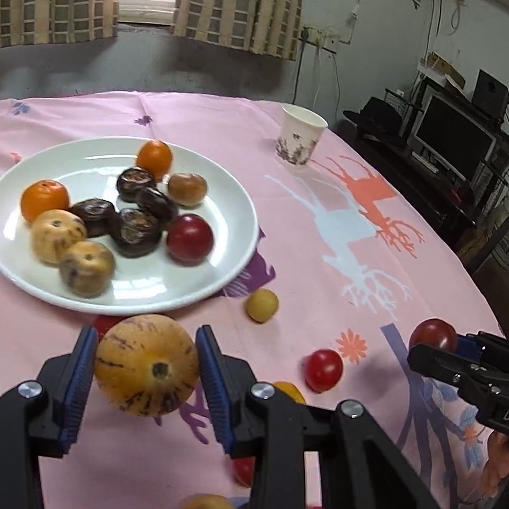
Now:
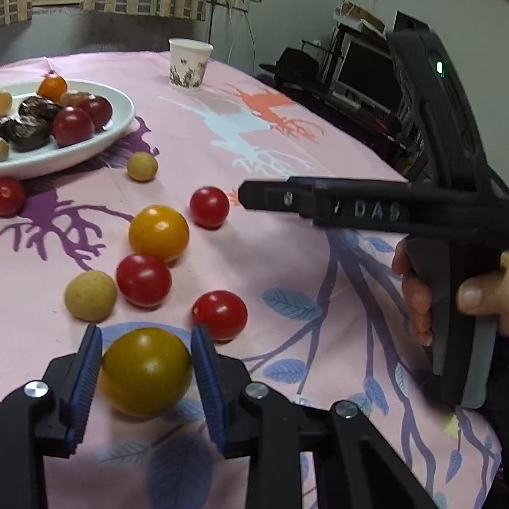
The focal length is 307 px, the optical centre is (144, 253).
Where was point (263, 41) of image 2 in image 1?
[349, 86]
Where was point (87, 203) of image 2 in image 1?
hidden
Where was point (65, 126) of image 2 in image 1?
[182, 238]
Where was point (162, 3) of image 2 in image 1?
[256, 38]
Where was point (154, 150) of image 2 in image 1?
[270, 271]
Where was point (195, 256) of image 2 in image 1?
hidden
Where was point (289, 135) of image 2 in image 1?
[391, 246]
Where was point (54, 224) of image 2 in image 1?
hidden
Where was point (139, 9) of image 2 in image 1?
[232, 41]
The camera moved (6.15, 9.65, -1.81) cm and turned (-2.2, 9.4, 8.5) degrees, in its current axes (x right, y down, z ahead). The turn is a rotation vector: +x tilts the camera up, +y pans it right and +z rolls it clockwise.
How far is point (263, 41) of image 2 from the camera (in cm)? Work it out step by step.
Match in image 1: (349, 86)
Lens distortion: too large to triangulate
Depth ≈ 113.1 cm
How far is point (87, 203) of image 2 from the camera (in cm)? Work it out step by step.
Match in image 1: hidden, so can't triangulate
Depth ≈ 23.5 cm
